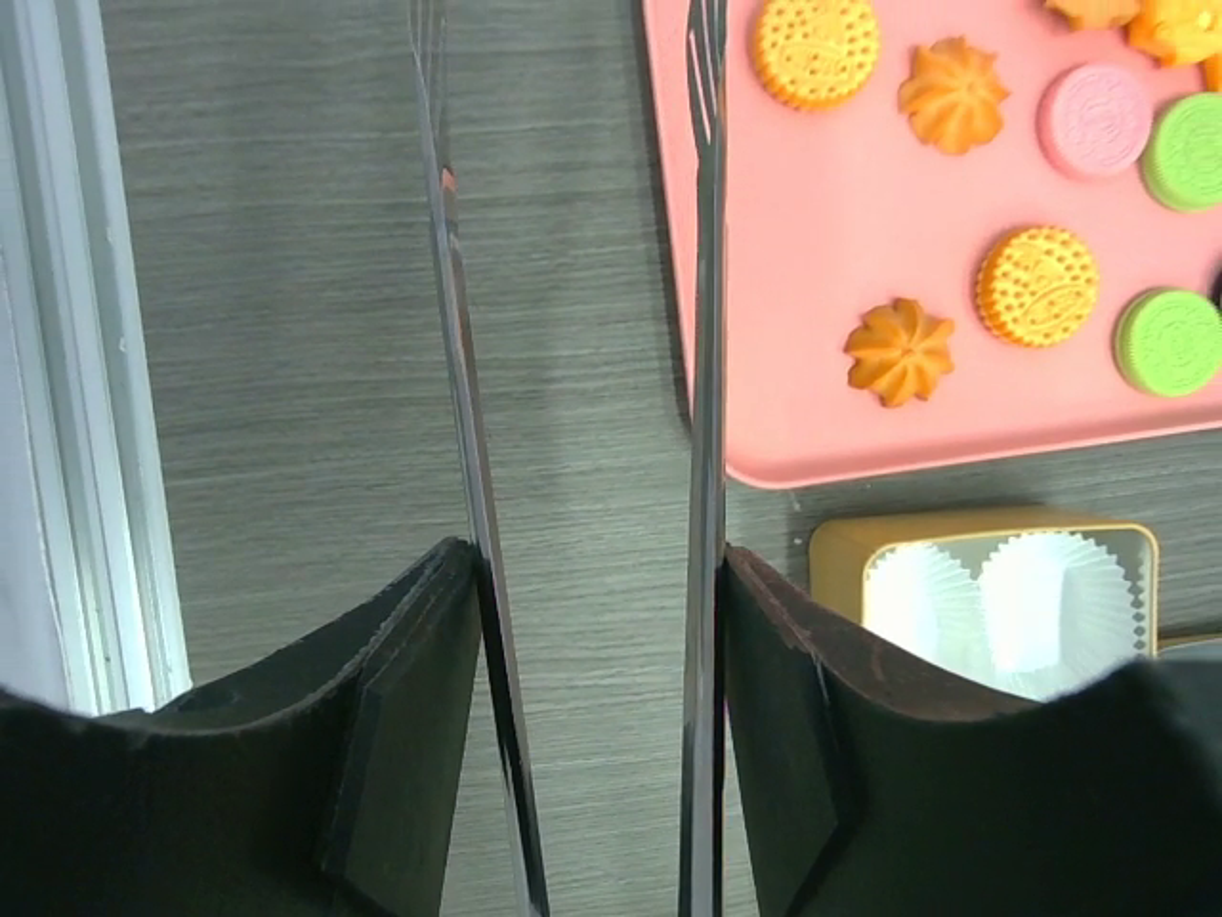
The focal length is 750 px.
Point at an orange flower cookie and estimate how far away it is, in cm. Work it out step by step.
Position in the image: (898, 348)
Opposite edges: (876, 394), (925, 312)
Size in pixels = sqrt((925 - 876)^2 + (394 - 312)^2) = 96 px
Real size: about 3.7 cm
Distance = focal length * real size / size in pixels = 750 * 3.7 / 96 = 28.9 cm
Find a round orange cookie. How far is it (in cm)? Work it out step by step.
Position in the image: (816, 46)
Opposite edges: (753, 55), (877, 55)
Size in pixels = 877 - 753 = 124 px
Real size: about 4.7 cm
Distance = focal length * real size / size in pixels = 750 * 4.7 / 124 = 28.4 cm
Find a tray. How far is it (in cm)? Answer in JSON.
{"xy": [850, 218], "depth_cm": 29.4}
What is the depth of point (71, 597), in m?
0.281
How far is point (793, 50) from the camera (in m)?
0.276
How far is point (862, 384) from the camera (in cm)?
29.5
